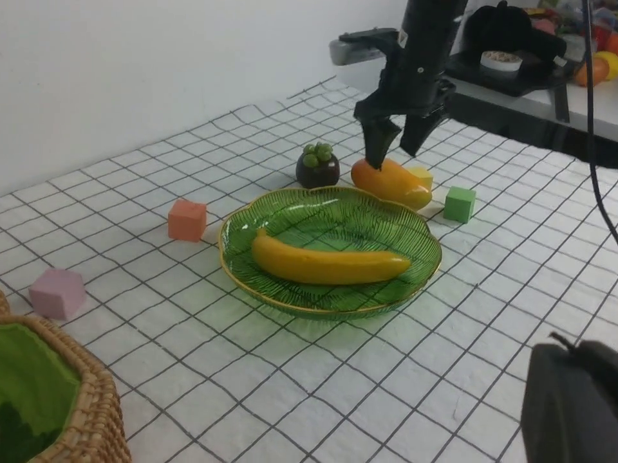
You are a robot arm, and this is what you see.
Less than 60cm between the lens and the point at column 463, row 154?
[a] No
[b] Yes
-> a
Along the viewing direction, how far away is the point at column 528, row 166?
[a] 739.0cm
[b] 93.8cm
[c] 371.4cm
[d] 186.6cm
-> b
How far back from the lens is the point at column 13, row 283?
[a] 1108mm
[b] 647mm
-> b
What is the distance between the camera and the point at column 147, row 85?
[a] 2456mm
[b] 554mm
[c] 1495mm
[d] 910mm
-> d
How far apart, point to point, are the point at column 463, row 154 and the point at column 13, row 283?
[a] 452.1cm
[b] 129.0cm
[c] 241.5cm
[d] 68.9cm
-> d
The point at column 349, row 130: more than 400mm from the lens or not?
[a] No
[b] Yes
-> b
